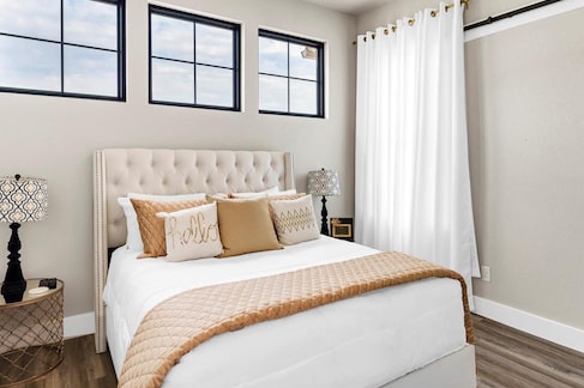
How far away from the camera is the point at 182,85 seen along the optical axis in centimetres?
341

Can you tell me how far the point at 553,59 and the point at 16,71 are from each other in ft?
12.3

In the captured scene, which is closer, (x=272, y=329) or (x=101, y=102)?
(x=272, y=329)

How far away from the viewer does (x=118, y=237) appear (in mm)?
2965

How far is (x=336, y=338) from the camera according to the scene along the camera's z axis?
62.8 inches

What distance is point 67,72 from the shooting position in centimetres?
293

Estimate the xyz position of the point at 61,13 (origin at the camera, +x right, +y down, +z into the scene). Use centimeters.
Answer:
(-167, -132, 288)

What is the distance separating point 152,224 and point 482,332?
2.47 m

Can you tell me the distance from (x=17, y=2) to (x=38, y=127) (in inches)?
35.1

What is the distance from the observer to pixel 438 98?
130 inches

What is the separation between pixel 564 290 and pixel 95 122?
3.55 m

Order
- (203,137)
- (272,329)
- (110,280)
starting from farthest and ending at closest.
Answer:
(203,137)
(110,280)
(272,329)

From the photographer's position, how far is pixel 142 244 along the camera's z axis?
270 centimetres

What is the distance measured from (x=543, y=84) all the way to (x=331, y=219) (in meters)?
2.19

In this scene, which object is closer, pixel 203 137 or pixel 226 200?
pixel 226 200

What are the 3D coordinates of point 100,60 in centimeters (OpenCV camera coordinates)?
(-147, -103, 305)

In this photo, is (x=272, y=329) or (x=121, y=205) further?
(x=121, y=205)

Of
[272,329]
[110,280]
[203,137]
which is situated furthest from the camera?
[203,137]

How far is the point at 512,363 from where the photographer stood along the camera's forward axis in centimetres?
250

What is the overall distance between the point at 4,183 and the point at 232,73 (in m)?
1.98

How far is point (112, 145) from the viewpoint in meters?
3.04

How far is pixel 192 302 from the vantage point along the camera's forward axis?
165 centimetres

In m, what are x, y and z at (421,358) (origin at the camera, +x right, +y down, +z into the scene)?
(0.59, 0.75, 1.84)
